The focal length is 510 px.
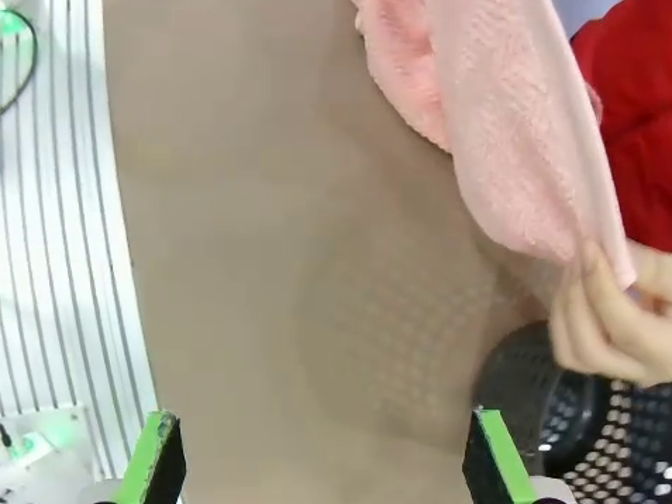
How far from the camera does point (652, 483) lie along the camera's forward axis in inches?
17.89

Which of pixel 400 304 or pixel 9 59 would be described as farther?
pixel 9 59

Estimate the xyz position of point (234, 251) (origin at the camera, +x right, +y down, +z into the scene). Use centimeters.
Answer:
(-11.0, -0.1, 54.8)

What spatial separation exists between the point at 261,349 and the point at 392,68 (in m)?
0.345

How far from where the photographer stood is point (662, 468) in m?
0.458

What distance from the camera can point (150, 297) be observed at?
52.6 centimetres

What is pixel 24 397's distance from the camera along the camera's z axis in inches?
23.86

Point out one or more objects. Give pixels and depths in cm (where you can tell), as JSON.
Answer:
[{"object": "towel", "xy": [502, 114]}, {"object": "perforated basket", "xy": [614, 421], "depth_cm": 55.6}]

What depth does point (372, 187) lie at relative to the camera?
0.583 meters

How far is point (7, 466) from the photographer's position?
19.73 inches

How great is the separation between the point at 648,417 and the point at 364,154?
46.6 centimetres

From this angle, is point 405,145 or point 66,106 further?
point 66,106

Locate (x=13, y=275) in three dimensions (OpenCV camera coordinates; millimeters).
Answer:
(-458, 26, 623)

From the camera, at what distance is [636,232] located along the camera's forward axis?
2.057ft

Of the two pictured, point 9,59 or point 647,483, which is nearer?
point 647,483

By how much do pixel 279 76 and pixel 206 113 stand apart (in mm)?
97

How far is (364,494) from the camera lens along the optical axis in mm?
548

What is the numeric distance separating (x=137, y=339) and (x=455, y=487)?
459 millimetres
